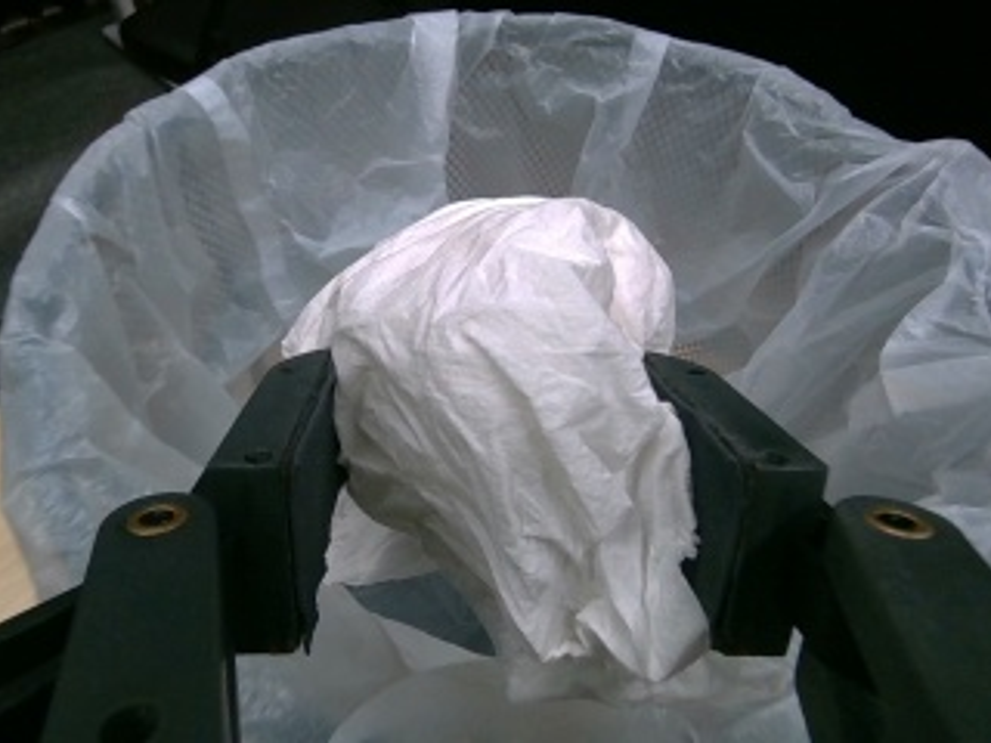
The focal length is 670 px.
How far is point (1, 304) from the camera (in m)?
1.329
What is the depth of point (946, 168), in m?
0.175
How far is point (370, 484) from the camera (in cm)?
10.3
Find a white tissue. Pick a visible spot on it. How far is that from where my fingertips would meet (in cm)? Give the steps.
Where the fingertips would meet: pixel (488, 416), depth ≈ 11.4 cm
White tissue: pixel (490, 320), depth ≈ 9.2 cm
Forward = object depth - fingertip depth = 9.2 - 11.4 = -2.2 cm
Right of the fingertips ≈ -0.1 cm
Down from the fingertips ≈ -1.4 cm
Distance = √(forward² + right² + down²) = √((-2.2)² + (-0.1)² + (-1.4)²) = 2.6 cm
